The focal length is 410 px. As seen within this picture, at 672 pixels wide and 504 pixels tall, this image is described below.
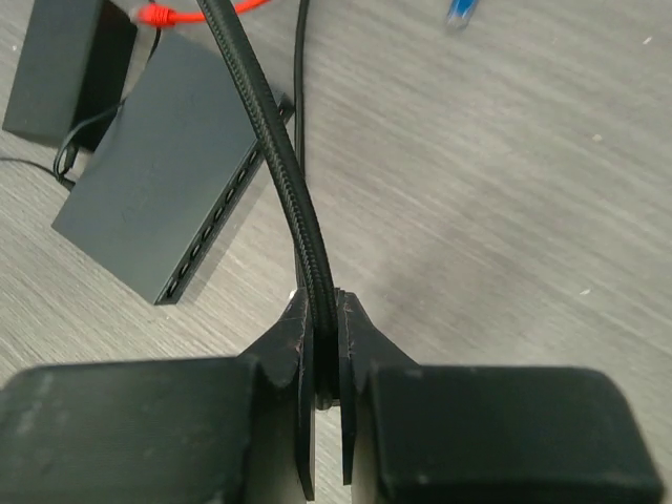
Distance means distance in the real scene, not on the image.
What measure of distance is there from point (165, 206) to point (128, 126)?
63mm

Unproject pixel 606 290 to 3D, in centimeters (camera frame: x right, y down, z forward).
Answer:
(15.1, 2.2, 22.9)

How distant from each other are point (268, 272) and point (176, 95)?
13.2 cm

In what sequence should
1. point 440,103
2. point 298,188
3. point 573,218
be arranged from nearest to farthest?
1. point 298,188
2. point 573,218
3. point 440,103

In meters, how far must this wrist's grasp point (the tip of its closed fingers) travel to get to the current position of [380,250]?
0.113

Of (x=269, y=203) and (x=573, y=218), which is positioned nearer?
(x=573, y=218)

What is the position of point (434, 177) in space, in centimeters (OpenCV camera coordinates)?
(6.0, -4.5, 25.4)

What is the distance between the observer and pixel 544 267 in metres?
0.237

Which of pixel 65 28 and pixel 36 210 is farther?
pixel 36 210

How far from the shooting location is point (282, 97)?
0.257 m

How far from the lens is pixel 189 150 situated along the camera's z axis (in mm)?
264

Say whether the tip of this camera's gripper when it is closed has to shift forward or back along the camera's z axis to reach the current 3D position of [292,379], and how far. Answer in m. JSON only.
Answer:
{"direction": "back", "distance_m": 0.080}

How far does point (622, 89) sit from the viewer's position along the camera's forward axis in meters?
0.238

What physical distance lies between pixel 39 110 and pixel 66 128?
26 mm

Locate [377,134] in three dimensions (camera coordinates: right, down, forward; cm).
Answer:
(2.6, -7.5, 26.5)

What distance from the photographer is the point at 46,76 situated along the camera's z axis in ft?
0.904

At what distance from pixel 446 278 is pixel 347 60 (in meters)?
0.158

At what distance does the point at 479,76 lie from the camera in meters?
0.255

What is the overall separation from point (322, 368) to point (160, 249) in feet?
0.626

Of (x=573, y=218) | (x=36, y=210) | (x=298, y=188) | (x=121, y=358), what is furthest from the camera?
(x=36, y=210)

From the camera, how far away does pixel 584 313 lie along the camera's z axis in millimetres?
230

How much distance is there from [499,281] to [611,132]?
0.108m

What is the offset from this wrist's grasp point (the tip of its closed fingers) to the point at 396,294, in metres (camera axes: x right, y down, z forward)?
(0.039, 0.008, 0.103)

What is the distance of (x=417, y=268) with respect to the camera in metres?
0.251

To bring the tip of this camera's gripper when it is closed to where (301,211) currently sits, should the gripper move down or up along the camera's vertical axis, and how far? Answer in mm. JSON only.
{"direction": "up", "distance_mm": 28}

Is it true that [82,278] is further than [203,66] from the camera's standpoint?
Yes

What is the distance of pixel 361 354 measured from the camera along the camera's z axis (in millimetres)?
85
